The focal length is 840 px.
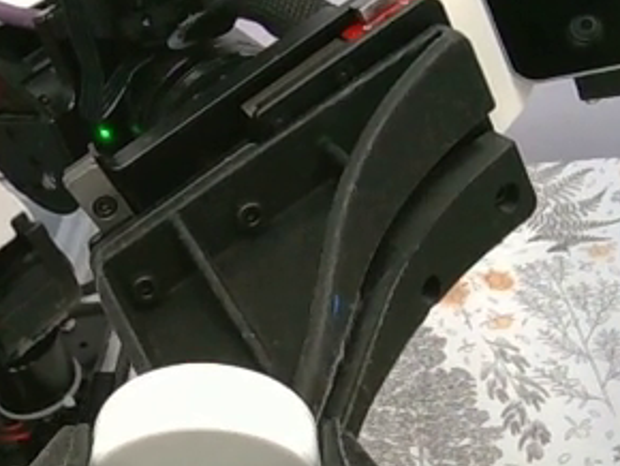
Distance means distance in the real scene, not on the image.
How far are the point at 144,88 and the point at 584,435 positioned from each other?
37.8 centimetres

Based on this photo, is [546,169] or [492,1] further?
[546,169]

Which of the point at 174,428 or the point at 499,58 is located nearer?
the point at 174,428

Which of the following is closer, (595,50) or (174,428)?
(174,428)

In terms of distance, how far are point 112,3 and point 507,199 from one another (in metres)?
0.125

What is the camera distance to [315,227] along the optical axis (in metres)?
0.193

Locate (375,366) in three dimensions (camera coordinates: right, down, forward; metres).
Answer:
(0.013, 0.028, 0.175)

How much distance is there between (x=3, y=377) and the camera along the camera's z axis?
53.2cm

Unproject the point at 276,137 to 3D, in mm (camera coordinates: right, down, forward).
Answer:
(-8, -21, 195)

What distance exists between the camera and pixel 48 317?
50.7cm

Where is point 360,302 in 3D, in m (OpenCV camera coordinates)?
(0.010, 0.015, 0.178)

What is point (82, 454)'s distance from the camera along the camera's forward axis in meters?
0.124

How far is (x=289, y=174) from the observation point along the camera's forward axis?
197 millimetres

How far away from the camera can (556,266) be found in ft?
2.136

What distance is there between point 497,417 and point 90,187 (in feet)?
1.330

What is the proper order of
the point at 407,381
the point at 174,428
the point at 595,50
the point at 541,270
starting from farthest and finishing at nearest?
the point at 541,270, the point at 407,381, the point at 595,50, the point at 174,428

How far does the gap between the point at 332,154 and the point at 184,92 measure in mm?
67

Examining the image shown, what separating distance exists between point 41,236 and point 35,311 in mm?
46

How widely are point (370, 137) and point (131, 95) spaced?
0.117 metres

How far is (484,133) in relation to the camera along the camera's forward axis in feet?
0.701

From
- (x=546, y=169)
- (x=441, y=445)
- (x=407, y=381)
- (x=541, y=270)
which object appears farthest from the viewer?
(x=546, y=169)

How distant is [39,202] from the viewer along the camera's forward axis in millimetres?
327

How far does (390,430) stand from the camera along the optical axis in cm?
53.8
